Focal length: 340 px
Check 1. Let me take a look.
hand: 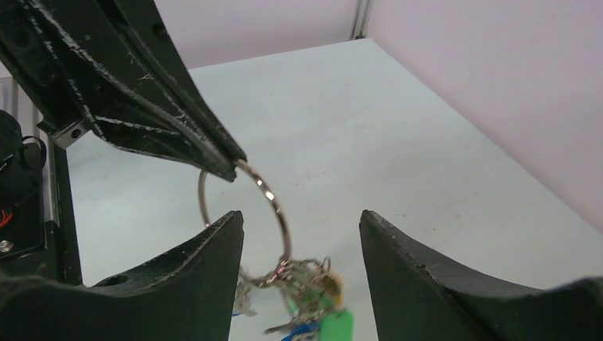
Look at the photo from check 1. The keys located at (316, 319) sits 0.203 meters from the camera.
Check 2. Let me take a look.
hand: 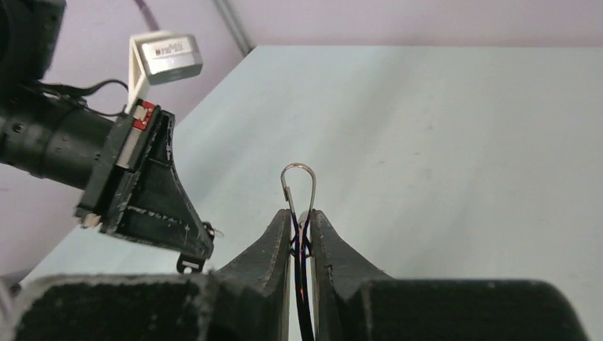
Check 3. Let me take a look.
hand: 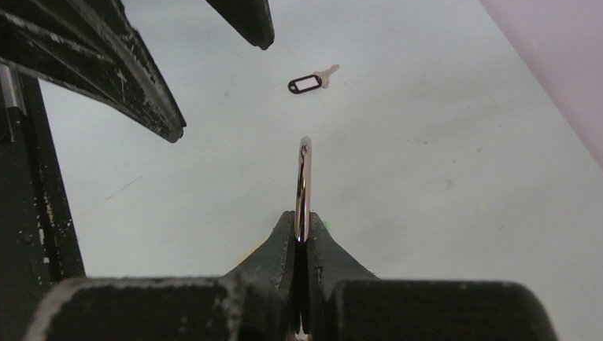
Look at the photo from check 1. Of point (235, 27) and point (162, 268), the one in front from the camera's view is point (162, 268).
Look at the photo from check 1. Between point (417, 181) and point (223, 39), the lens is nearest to point (417, 181).
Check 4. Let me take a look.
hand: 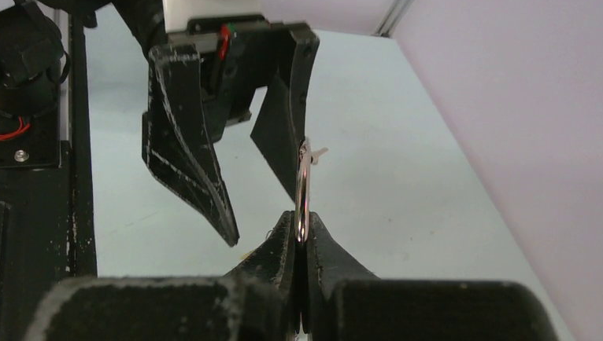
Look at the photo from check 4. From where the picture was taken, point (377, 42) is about 0.864 meters away.
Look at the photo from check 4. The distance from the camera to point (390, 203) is 0.589 meters.
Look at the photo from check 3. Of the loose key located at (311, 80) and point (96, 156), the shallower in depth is point (96, 156).
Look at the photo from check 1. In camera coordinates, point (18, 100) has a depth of 0.591 meters.
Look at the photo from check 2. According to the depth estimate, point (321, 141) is 0.541 meters from the camera.
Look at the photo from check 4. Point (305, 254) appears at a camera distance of 0.097 meters.
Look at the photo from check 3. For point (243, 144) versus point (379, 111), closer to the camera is point (243, 144).
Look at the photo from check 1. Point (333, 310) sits 0.202 meters from the camera.
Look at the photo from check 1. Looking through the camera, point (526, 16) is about 0.546 meters away.
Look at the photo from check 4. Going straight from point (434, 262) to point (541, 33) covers 0.449 meters.
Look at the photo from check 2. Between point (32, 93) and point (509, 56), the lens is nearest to point (32, 93).
